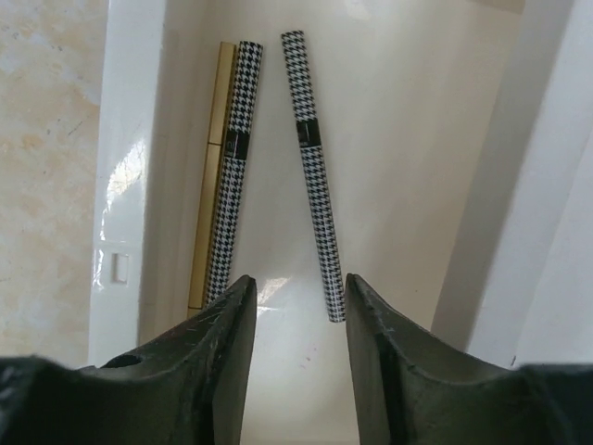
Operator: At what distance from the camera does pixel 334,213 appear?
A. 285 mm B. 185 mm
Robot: B. 185 mm
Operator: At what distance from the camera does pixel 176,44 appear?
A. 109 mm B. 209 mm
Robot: A. 109 mm
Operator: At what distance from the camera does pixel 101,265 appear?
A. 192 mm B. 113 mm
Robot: B. 113 mm
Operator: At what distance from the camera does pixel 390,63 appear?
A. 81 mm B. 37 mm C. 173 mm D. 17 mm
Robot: C. 173 mm
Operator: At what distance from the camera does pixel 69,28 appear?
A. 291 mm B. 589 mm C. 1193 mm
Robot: A. 291 mm
